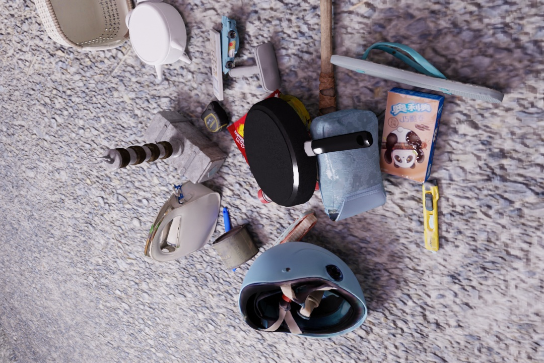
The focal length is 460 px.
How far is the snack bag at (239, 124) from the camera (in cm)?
95.4
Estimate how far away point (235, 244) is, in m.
1.069
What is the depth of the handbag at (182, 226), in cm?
110.4
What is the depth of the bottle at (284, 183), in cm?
95.7
